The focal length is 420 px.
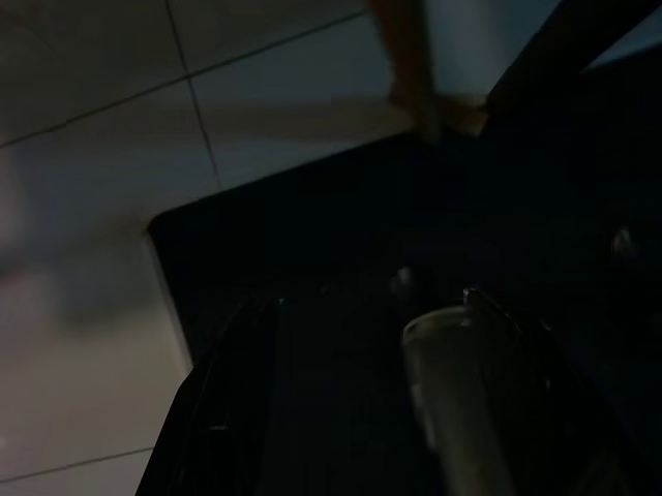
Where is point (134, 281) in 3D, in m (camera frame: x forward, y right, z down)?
(0.671, -0.338, 0.064)

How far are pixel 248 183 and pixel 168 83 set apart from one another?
0.675 feet

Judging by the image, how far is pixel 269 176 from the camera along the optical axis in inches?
24.41

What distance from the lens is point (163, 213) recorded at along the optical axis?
65.2 cm

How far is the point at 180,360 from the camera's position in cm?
66.4

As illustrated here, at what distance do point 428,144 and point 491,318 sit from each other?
1.725ft

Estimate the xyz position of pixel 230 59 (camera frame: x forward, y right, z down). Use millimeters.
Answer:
(620, -169, -272)

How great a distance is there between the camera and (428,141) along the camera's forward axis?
58.4 centimetres

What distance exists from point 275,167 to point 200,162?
122 millimetres

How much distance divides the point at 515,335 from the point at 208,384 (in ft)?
0.195

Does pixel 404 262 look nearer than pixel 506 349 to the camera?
No

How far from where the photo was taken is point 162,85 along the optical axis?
64.5 centimetres

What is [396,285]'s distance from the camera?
0.613 m

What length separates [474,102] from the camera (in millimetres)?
566

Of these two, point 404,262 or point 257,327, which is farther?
point 404,262

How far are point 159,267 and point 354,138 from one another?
0.366 m

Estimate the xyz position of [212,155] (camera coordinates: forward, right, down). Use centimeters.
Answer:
(63.4, -19.9, -13.2)

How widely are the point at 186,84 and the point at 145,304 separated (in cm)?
35.3

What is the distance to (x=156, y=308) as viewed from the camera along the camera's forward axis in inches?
26.25

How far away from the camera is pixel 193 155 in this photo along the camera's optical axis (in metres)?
0.640
